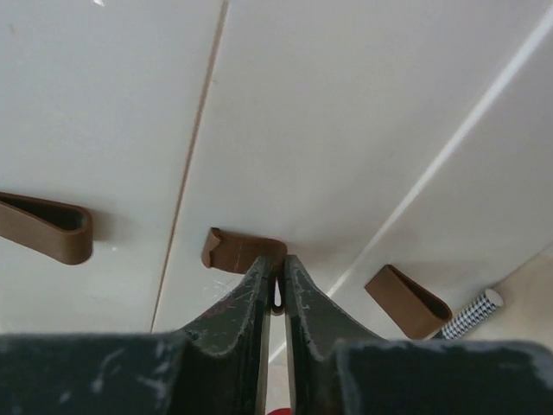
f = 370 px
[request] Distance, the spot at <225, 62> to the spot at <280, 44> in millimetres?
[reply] 15 mm
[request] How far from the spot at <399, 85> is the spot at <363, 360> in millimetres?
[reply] 87 mm
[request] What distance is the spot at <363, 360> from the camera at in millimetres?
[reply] 32 mm
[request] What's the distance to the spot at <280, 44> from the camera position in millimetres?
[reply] 92 mm
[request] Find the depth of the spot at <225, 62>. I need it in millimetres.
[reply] 95 mm
